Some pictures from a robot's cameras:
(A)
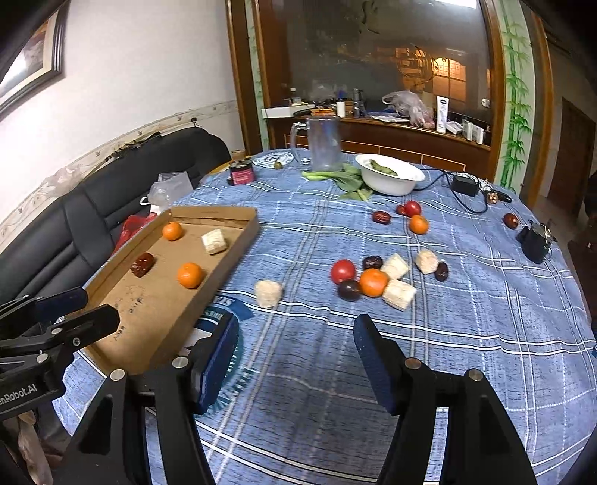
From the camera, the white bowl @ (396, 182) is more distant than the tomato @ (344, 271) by 13.2 centimetres.
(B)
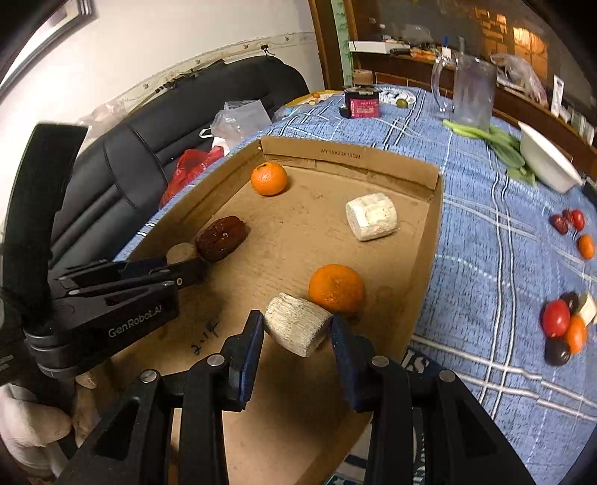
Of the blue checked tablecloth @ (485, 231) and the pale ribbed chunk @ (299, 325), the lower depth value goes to the pale ribbed chunk.
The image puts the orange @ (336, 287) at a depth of 12.6 centimetres.
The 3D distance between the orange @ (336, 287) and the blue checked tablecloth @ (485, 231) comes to 16.0 centimetres.
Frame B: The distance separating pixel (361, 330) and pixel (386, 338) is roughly 1.7 centimetres.
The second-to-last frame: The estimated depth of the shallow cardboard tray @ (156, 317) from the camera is 23.9 centimetres.
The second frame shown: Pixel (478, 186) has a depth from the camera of 18.9 centimetres.
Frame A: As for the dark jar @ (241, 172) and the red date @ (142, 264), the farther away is the dark jar.
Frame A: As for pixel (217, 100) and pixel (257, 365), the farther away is pixel (217, 100).
